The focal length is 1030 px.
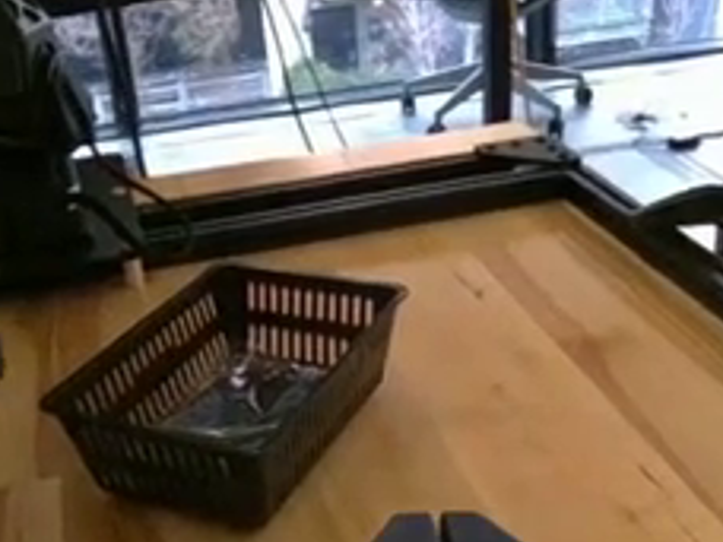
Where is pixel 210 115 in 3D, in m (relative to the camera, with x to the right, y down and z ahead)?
(-0.520, -0.527, 3.611)

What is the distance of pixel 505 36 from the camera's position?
2.592m

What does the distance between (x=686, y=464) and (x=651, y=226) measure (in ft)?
0.734

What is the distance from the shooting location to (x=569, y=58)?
3.785 metres

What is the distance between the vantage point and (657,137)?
3.349 m

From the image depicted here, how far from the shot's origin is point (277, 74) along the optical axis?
11.937 feet

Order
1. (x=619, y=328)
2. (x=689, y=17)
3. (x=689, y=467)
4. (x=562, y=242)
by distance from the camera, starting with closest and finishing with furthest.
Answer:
1. (x=689, y=467)
2. (x=619, y=328)
3. (x=562, y=242)
4. (x=689, y=17)

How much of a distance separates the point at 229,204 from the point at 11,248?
15.6 cm

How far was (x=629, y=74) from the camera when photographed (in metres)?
3.868

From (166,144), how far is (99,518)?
3.108m

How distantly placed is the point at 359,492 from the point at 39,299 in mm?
296

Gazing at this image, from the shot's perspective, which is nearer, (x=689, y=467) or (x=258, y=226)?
(x=689, y=467)

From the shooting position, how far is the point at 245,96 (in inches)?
143.10

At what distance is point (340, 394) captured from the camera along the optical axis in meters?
0.471

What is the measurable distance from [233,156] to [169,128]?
41.4 cm

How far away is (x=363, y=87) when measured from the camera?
12.115ft

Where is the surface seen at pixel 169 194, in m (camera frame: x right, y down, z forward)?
(-0.141, -0.055, 0.766)

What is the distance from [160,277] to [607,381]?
0.985ft

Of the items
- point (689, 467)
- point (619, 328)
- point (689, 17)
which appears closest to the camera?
point (689, 467)

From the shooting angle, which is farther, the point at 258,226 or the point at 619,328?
the point at 258,226

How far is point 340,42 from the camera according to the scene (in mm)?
3649

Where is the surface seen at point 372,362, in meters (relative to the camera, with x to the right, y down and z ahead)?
(0.005, 0.046, 0.505)

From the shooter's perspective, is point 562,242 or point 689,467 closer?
point 689,467
